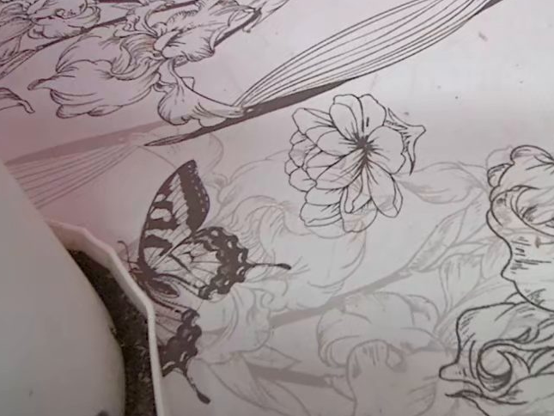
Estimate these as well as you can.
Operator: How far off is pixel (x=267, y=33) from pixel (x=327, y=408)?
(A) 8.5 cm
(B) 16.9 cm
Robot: (B) 16.9 cm
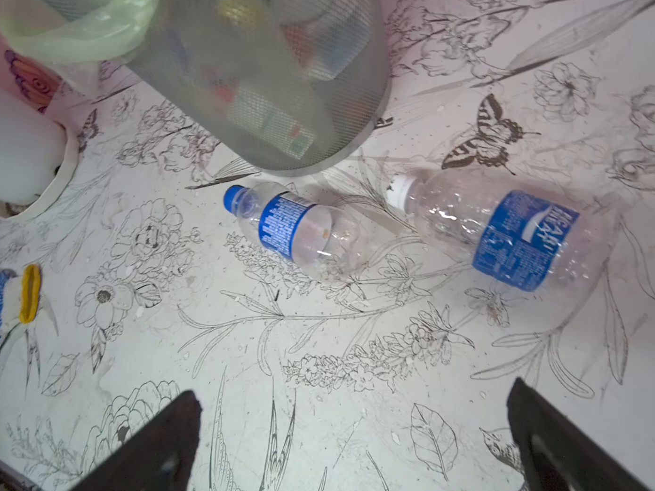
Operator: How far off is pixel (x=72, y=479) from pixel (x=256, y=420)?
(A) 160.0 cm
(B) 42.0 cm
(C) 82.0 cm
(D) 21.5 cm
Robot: (D) 21.5 cm
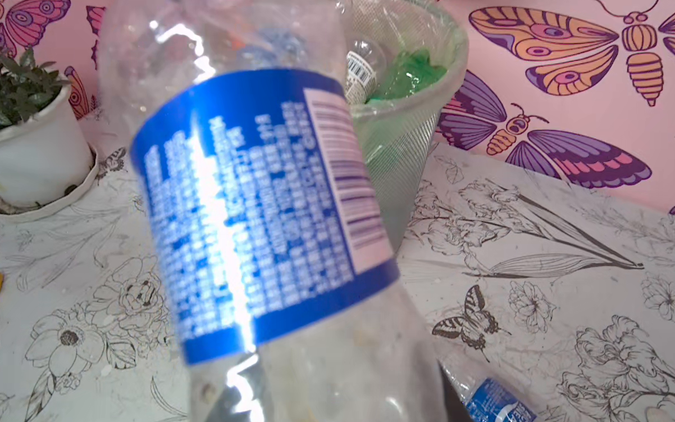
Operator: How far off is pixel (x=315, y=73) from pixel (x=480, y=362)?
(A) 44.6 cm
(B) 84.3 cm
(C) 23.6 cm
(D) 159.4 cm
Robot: (A) 44.6 cm
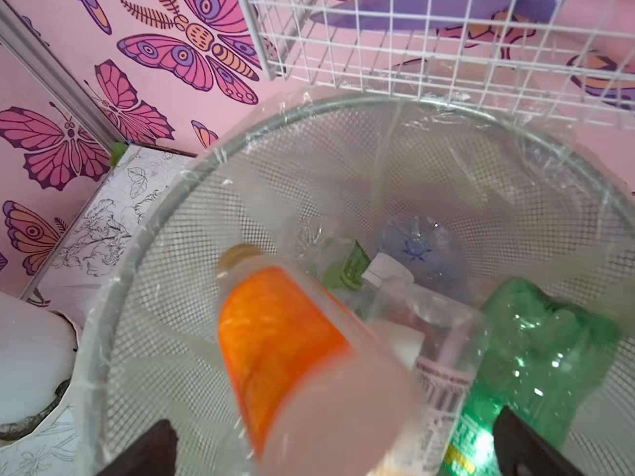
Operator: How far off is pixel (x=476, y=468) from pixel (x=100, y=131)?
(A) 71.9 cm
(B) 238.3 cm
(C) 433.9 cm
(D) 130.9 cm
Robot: (A) 71.9 cm
